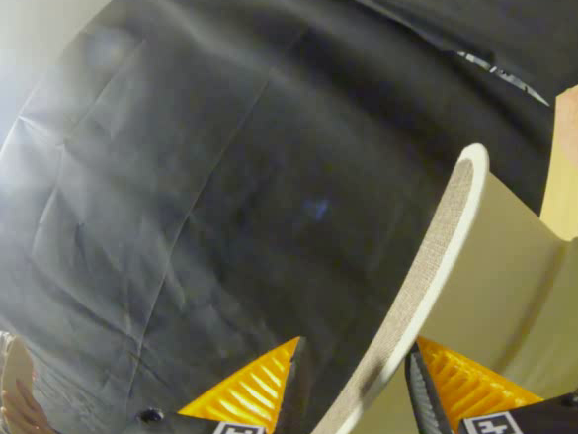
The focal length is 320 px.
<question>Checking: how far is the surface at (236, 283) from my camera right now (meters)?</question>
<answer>0.629 meters</answer>
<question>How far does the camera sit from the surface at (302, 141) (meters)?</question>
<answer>0.657 meters</answer>
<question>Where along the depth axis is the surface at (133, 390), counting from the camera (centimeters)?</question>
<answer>61.1 centimeters</answer>
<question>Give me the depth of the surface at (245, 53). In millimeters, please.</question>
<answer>687 millimeters</answer>
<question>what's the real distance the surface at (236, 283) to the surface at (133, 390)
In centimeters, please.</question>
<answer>43.5 centimeters</answer>
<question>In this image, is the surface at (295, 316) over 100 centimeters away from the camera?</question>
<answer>No</answer>
